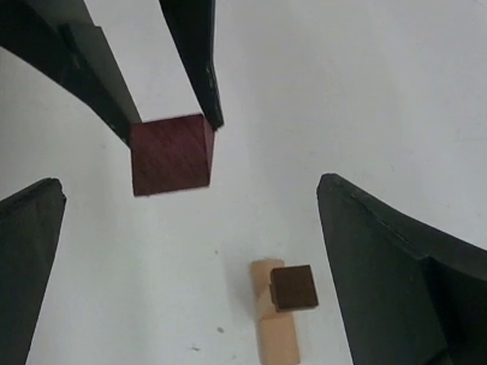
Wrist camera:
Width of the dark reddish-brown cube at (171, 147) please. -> 0.030 m wide.
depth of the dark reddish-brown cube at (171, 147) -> 0.181 m, roughly.
